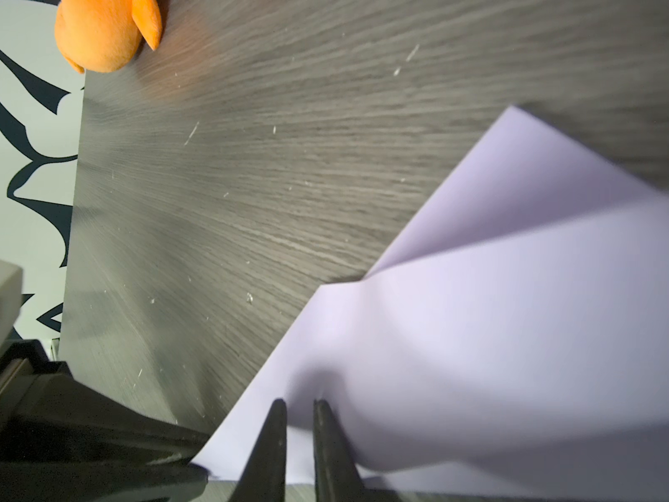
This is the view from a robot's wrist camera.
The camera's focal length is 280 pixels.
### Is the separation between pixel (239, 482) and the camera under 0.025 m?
no

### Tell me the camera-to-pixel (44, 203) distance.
0.451 m

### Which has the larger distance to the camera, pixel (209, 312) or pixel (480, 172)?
pixel (209, 312)

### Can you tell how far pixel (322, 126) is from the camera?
0.105 m

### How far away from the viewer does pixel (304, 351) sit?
0.098 m

